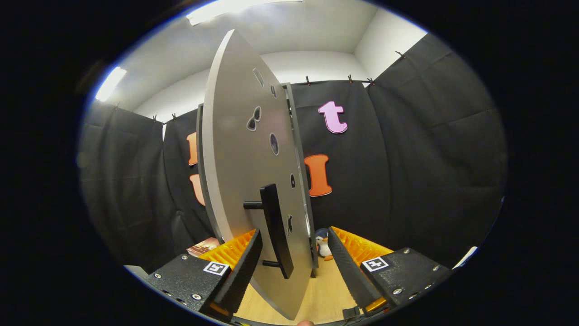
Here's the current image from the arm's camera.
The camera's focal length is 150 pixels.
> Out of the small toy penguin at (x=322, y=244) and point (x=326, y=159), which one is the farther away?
point (x=326, y=159)
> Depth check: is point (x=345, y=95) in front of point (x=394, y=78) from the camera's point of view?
no
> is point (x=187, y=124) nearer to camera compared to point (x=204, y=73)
yes
